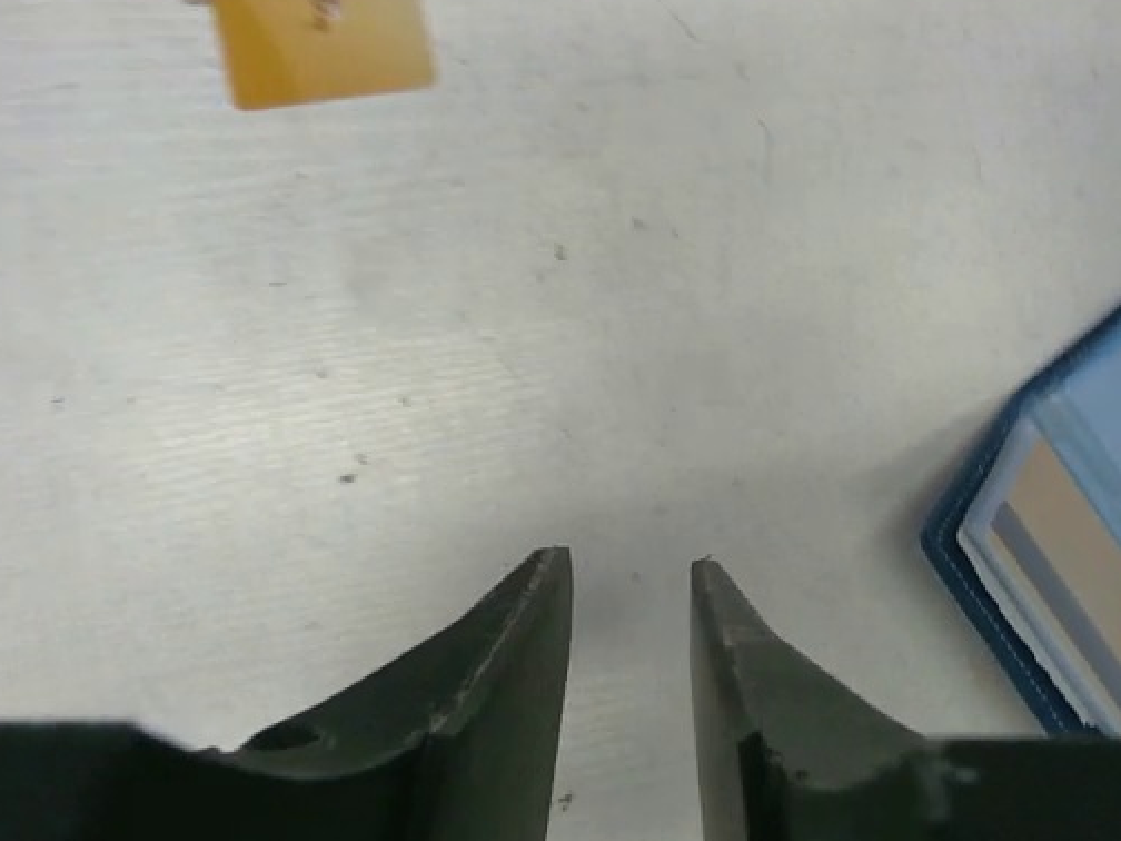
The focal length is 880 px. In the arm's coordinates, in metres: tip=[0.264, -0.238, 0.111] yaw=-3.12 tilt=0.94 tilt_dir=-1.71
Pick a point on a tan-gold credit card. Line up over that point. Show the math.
Tan-gold credit card: pixel (316, 7)
Going straight down, the gripper lands at: (568, 549)
Offset right in the picture ≈ -0.071 m
Offset up in the picture ≈ 0.146 m
Picture right, in the arm's axes = (cos(yaw), sin(yaw)) = (cos(-3.12), sin(-3.12)) = (-1.000, -0.022)
Picture up, in the arm's axes = (-sin(yaw), cos(yaw)) = (0.022, -1.000)
Move = offset right × picture right + offset up × picture up = -0.071 × (-1.000, -0.022) + 0.146 × (0.022, -1.000) = (0.074, -0.144) m
Goal = tip + move = (0.264, -0.238) + (0.074, -0.144) = (0.338, -0.382) m
Length of the move = √(0.074² + (-0.144)²) = 0.162 m
Lined up already (within 0.02 m)? 0.162 ≥ 0.02, so no
